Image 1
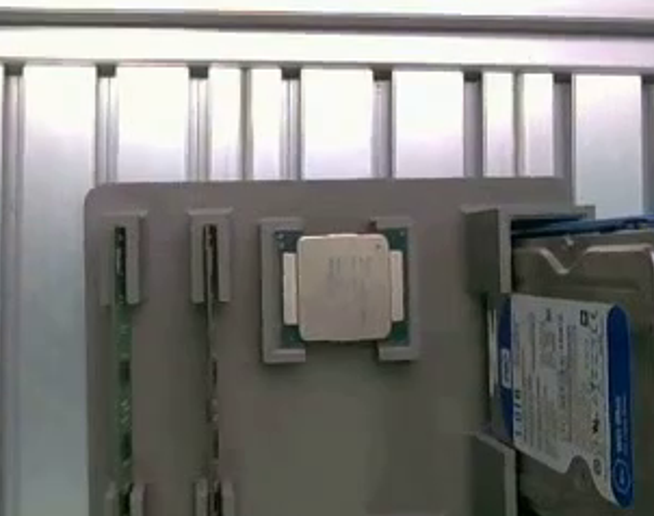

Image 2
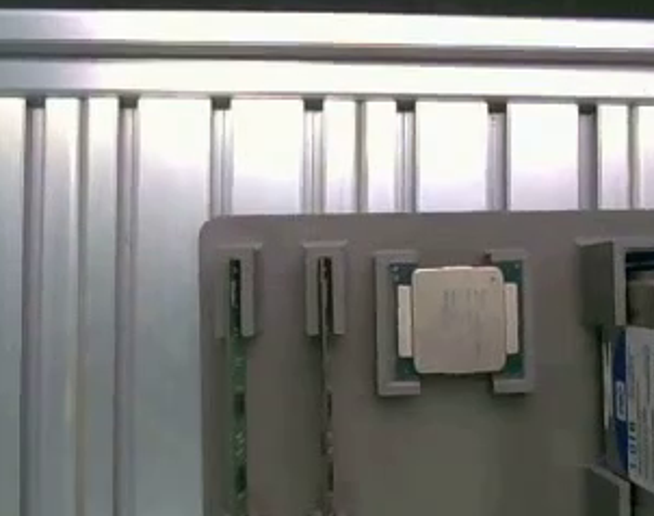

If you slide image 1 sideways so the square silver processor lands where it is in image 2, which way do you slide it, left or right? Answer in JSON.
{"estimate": "right"}
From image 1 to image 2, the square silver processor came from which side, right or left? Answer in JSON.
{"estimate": "left"}
